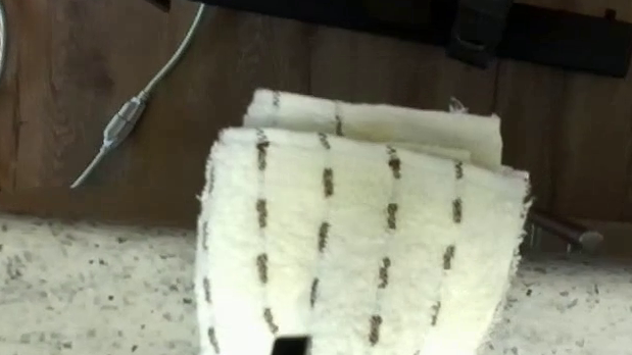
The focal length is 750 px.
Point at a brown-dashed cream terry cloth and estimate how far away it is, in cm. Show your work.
Position in the image: (365, 216)
Edge pixels: (198, 247), (491, 322)
Apparent span = √((491 − 198)² + (322 − 247)²) = 302 px
Actual span ≈ 9.8 cm
Distance from the camera = focal length × actual span / apparent span = 750 × 9.8 / 302 = 24.3 cm
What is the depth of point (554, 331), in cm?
26.8
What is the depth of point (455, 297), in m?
0.242
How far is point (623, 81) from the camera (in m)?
1.086
